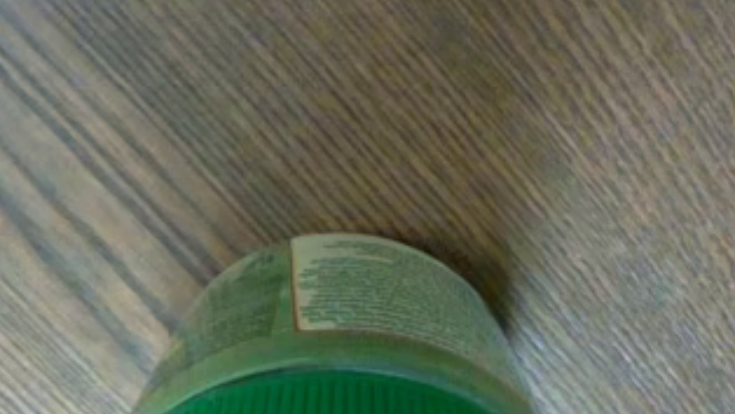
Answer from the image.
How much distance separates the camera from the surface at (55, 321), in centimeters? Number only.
14.6

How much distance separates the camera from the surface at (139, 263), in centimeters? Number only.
14.4

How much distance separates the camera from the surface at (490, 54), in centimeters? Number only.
13.7

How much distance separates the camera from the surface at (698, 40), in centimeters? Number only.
13.8

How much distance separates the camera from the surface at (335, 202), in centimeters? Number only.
14.2

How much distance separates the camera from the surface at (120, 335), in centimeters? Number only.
14.7

